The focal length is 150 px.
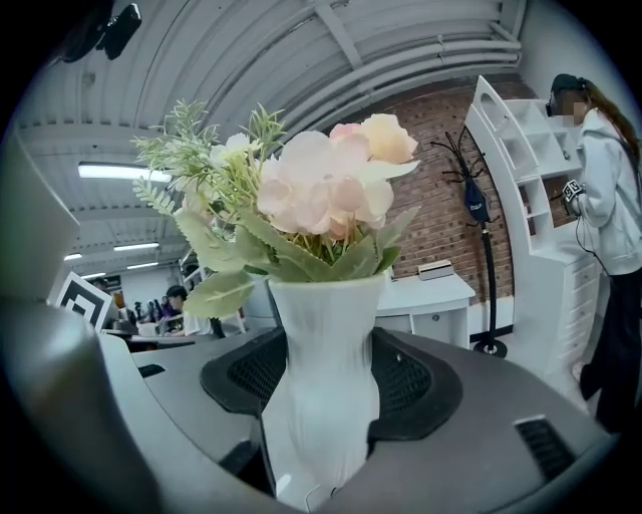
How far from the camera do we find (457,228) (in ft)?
3.281

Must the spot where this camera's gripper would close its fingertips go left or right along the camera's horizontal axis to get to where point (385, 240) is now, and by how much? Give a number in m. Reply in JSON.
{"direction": "right", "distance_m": 0.041}

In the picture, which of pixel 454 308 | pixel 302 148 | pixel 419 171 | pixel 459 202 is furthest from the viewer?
pixel 419 171

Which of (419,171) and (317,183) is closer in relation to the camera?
(317,183)

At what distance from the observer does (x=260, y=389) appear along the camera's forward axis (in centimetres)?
6.1

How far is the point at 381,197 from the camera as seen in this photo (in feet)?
0.237

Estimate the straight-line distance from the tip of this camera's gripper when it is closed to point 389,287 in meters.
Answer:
1.136

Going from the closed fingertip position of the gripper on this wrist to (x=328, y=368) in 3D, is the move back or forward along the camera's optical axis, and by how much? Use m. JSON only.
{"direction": "back", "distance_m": 0.029}

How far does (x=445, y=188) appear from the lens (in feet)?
3.301

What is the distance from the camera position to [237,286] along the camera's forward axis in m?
0.088

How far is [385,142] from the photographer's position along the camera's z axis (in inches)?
2.73

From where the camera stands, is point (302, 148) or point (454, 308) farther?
point (454, 308)

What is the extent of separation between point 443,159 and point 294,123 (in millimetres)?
1520

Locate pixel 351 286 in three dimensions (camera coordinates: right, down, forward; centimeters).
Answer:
(1.3, 1.5, 7.0)

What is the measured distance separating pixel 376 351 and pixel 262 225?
0.312 ft

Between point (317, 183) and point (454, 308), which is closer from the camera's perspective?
point (317, 183)

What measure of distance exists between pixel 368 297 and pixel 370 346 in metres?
0.036

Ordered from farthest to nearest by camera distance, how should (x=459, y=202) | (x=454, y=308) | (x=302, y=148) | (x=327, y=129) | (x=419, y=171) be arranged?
(x=327, y=129) → (x=419, y=171) → (x=459, y=202) → (x=454, y=308) → (x=302, y=148)

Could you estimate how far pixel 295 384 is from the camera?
0.084 meters

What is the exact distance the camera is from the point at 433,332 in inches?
41.57

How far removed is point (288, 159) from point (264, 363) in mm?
105

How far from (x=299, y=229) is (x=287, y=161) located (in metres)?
0.034

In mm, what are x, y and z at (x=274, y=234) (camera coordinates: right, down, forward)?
(-25, -10, 72)

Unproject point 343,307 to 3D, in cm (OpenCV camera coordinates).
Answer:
(0.9, 2.5, 7.1)

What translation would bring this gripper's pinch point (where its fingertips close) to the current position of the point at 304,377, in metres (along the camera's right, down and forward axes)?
(-0.006, 0.025, -0.025)

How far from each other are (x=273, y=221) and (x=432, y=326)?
4.914 ft

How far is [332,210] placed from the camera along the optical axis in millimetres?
72
